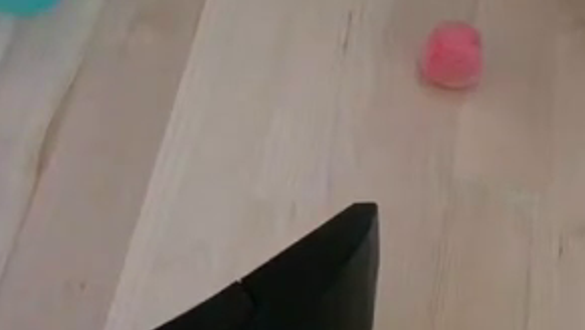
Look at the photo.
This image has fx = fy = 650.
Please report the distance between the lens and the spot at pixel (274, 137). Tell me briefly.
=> Along the camera's viewing axis, the spot at pixel (274, 137) is 32.8 centimetres out.
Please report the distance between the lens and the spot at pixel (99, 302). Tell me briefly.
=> Along the camera's viewing axis, the spot at pixel (99, 302) is 31.1 centimetres out.
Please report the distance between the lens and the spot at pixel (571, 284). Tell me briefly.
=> Along the camera's viewing axis, the spot at pixel (571, 284) is 30.4 centimetres out.
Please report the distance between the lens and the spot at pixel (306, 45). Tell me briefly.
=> Along the camera's viewing axis, the spot at pixel (306, 45) is 34.0 centimetres out.
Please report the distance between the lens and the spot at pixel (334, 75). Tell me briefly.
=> Along the camera's viewing axis, the spot at pixel (334, 75) is 33.5 centimetres out.
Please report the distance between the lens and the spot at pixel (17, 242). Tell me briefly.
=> Along the camera's viewing axis, the spot at pixel (17, 242) is 31.9 centimetres out.
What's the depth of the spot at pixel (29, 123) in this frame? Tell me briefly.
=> From where the picture was taken, the spot at pixel (29, 123) is about 33.3 centimetres away.
